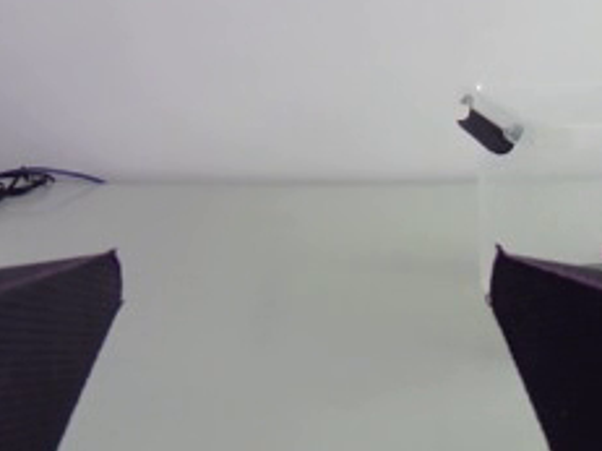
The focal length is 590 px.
Q1. Quick one: the spot at (538, 215) nearer the lens than the spot at (48, 329)? (yes/no)
A1. no

Q2. Estimate the camera's range to the spot at (222, 189).
A2. Looking through the camera, the spot at (222, 189) is about 31.5 inches away.

Q3. The spot at (433, 298) from the spot at (48, 329), distance?
A3. Between the spot at (433, 298) and the spot at (48, 329), the distance is 17.9 inches.

